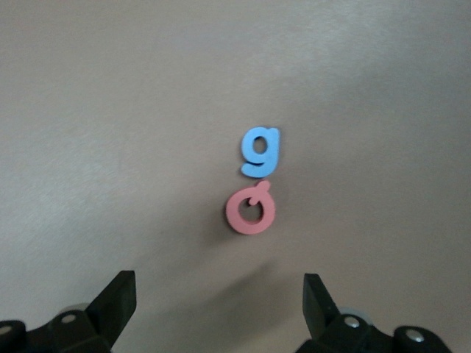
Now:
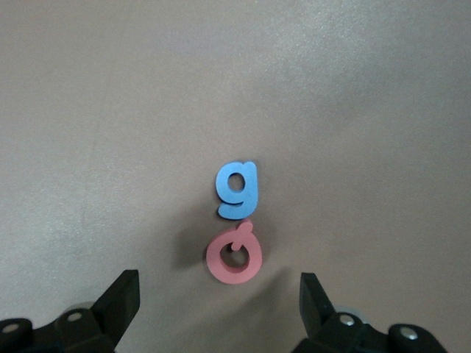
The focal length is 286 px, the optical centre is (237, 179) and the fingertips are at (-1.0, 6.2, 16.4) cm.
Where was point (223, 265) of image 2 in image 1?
[240, 217]
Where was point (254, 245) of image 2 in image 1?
[269, 202]
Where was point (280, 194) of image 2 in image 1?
[296, 160]
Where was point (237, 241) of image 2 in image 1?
[254, 197]
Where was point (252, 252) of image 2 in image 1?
[266, 208]
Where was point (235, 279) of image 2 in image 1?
[249, 229]
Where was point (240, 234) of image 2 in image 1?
[258, 191]
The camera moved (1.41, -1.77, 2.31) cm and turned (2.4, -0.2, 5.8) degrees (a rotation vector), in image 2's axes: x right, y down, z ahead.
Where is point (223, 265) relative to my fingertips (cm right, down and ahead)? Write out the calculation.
In image 1: (240, 217)
Lens distortion: small
Corrected for the turn = (240, 217) rotated by (-2.4, 0.2, -5.8) degrees = (245, 229)
Shift in y = 229 - 265 = -36 px
Pixels from centre = 229 - 179 = 50 px
Depth = (focal length * move down - pixels from centre * move ahead) / shift = (286 * (-1.77) - 50 * 2.31) / (-36) = (-506.22 - 115.5) / (-36) = -621.72 / (-36) = 17.3 cm
Right of the camera = (x - centre x) * depth / focal length = (223 - 237) * 17.3 / 286 = -0.8 cm
Down from the camera = (y - centre y) * depth / focal length = (265 - 179) * 17.3 / 286 = 5.2 cm
From the fingertips = (right, down, depth) - fingertips = (-0.8, 5.2, 17.3) - (-1.0, 6.2, 16.4) = (0.2, -1.0, 0.9) cm
If I closed now, would that point be between the fingertips? maybe
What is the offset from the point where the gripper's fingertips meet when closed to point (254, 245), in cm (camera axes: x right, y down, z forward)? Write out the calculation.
In image 1: (269, 202)
Lens distortion: small
Corrected for the turn = (269, 202) rotated by (-2.4, 0.2, -5.8) degrees = (273, 211)
Shift in y = 211 - 245 = -34 px
Pixels from centre = 211 - 179 = 32 px
Depth = (focal length * move down - pixels from centre * move ahead) / shift = (286 * (-1.77) - 32 * 2.31) / (-34) = (-506.22 - 73.92) / (-34) = -580.14 / (-34) = 17.1 cm
Right of the camera = (x - centre x) * depth / focal length = (254 - 237) * 17.1 / 286 = 1.0 cm
Down from the camera = (y - centre y) * depth / focal length = (245 - 179) * 17.1 / 286 = 3.9 cm
From the fingertips = (right, down, depth) - fingertips = (1.0, 3.9, 17.1) - (-1.0, 6.2, 16.4) = (2.0, -2.3, 0.7) cm
If I closed now, would that point be between the fingertips? no
